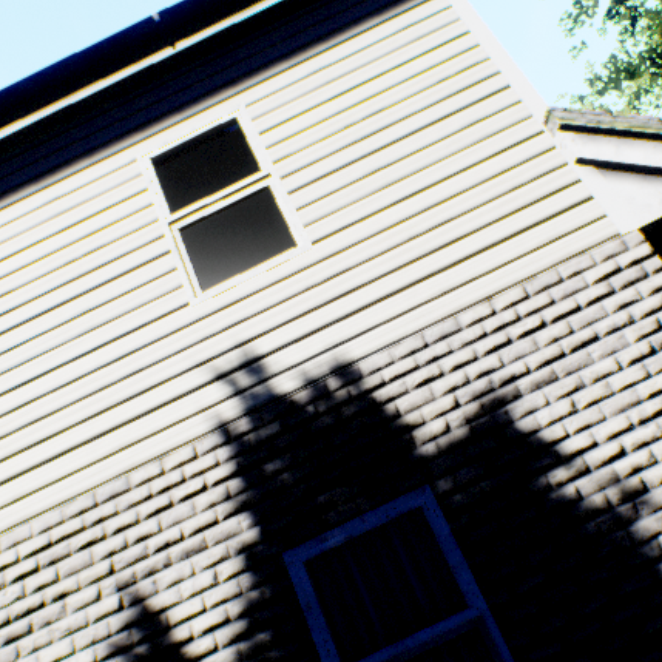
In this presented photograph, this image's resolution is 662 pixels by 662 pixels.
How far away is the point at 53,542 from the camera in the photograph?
347 cm

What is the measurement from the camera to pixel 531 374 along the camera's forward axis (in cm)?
319

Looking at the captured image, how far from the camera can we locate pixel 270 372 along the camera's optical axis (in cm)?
356

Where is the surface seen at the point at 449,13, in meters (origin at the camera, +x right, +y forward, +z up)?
(1.03, 4.30, 2.72)

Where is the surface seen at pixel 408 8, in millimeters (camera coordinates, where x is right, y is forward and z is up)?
(685, 4399, 2810)

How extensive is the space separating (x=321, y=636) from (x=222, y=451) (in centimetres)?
133

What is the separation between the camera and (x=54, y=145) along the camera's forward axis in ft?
15.3

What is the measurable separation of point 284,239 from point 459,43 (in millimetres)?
3955

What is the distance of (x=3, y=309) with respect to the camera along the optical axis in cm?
419

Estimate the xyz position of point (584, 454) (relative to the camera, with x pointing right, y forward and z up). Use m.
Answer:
(1.58, 2.97, -0.77)

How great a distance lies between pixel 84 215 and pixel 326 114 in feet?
7.27

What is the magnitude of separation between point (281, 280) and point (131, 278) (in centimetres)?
124

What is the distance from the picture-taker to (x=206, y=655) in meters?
3.04

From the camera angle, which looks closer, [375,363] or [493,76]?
[375,363]

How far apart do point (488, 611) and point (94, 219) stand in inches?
164

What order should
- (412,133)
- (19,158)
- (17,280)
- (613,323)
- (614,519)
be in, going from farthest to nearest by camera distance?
(19,158) > (17,280) > (412,133) > (613,323) > (614,519)

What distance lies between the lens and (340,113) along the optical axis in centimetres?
417

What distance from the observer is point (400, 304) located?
353 centimetres

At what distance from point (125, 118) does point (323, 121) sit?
1833mm

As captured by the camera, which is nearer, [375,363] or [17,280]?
[375,363]

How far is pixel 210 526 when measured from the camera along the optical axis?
10.8 feet

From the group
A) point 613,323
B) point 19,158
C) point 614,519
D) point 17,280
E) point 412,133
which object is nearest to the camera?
point 614,519
